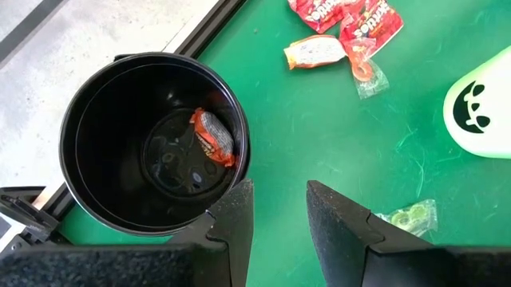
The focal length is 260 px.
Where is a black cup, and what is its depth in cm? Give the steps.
Location: (88, 119)
Edge pixels: (78, 203), (222, 79)
Span in pixels = √((222 − 78)² + (203 − 79)²) = 190 px
Physical span ≈ 14.5 cm
Distance = focal length × physical span / span in pixels = 260 × 14.5 / 190 = 19.8 cm
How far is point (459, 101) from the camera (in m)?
0.298
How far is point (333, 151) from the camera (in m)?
0.320
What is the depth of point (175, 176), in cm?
30.9
